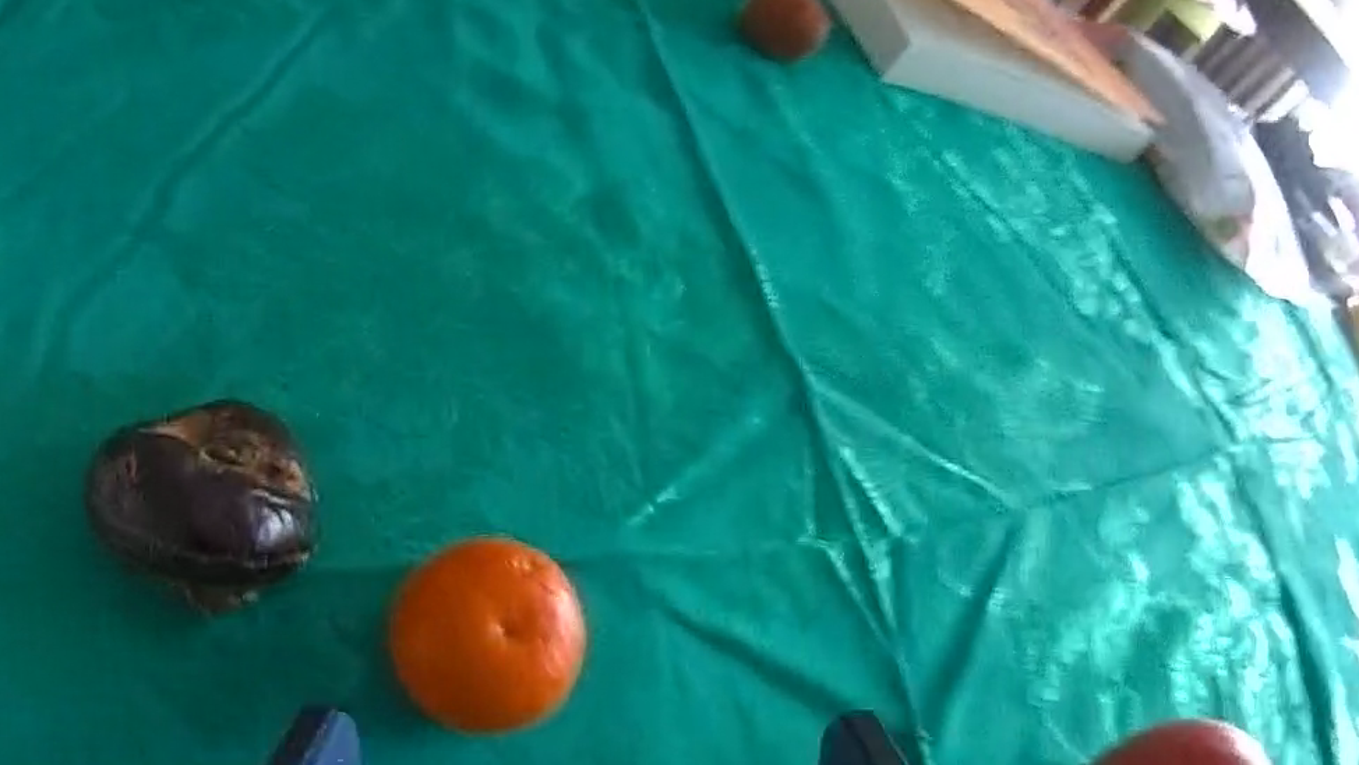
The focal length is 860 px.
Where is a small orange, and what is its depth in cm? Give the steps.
Pixel: (490, 631)
Edges: (395, 667), (579, 605)
Size in the image = √((579 - 395)² + (667 - 605)²) = 194 px
True size ≈ 3.1 cm
Depth = focal length × true size / size in the image = 860 × 3.1 / 194 = 13.7 cm
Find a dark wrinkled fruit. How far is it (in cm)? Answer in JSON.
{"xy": [203, 499], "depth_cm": 12.4}
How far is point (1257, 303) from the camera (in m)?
0.396
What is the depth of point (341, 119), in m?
0.199
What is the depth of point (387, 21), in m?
0.222
